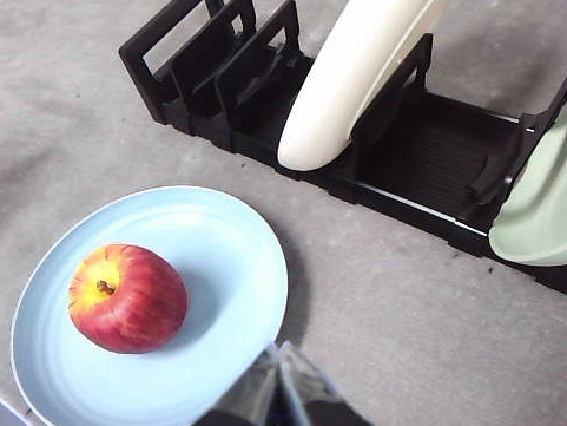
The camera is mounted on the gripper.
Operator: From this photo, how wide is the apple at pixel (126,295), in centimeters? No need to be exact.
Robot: It measures about 8 cm.
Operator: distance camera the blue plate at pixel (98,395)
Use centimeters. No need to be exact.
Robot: Around 36 cm.
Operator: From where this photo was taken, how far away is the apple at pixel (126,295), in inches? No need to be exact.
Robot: About 13 in.
